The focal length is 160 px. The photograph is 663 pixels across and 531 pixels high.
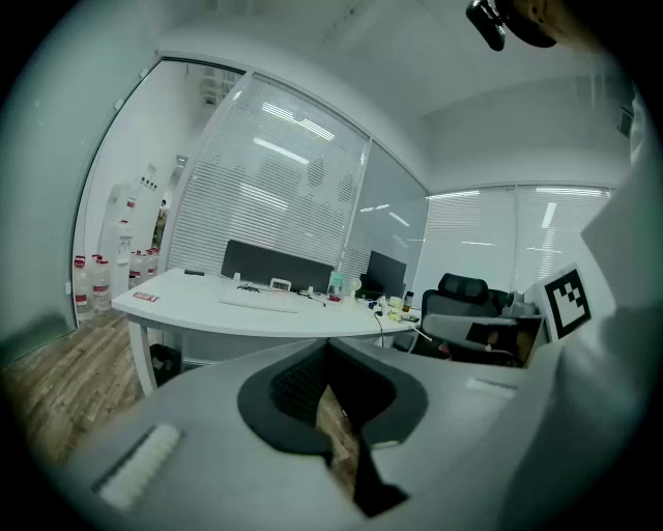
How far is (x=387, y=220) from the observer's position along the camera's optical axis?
5.316 ft

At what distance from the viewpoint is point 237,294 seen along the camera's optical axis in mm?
669

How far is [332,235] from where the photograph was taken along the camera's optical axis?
50.96 inches

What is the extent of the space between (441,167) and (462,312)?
234.1 centimetres

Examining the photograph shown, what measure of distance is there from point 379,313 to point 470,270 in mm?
1545

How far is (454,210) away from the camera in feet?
5.914

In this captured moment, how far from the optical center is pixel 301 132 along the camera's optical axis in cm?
103.0

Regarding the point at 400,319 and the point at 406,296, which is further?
the point at 406,296

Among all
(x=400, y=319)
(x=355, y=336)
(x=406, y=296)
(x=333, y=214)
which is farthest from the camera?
(x=406, y=296)

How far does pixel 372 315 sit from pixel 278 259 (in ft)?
2.439

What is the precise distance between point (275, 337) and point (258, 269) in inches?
23.49

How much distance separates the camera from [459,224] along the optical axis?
5.691 feet

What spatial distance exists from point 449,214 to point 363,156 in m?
1.492

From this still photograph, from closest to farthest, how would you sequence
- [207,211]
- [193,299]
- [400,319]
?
[193,299]
[207,211]
[400,319]

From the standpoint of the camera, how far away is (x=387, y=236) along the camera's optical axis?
1645 mm

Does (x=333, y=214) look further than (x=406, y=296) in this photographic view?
No

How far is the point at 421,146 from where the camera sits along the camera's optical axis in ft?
6.165

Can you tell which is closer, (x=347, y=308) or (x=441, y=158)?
(x=347, y=308)

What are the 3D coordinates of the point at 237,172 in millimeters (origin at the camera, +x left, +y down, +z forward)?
(609, -604, 854)

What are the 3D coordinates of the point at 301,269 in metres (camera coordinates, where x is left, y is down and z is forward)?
(0.207, 0.035, 1.128)

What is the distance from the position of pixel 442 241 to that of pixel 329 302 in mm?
1836

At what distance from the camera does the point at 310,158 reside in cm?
110.5

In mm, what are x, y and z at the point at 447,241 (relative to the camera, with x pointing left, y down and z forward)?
(-1589, -316, 1830)
